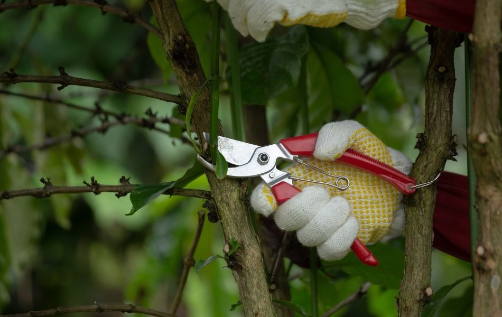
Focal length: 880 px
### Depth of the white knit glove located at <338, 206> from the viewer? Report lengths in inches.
31.6 inches

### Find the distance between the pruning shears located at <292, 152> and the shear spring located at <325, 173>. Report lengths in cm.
3.8 centimeters

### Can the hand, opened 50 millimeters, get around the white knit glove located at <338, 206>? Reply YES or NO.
NO

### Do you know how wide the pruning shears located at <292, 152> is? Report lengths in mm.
67 millimeters

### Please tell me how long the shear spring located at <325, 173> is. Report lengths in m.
0.058 meters

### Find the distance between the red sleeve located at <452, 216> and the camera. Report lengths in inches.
33.6 inches

